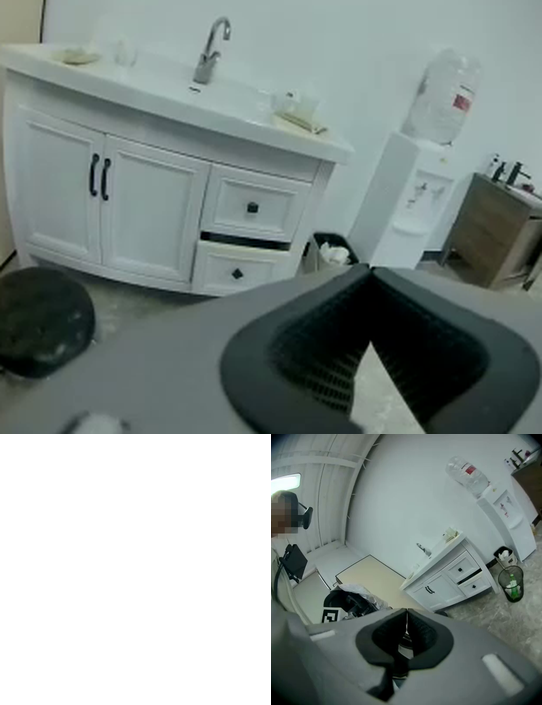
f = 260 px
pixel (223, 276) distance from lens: 37 in
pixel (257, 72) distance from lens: 39 in
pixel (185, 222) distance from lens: 32 in
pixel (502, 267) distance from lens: 49 in
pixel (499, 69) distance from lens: 38 in
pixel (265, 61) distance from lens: 38 in
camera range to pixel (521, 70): 38 in
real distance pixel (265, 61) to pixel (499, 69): 54 in
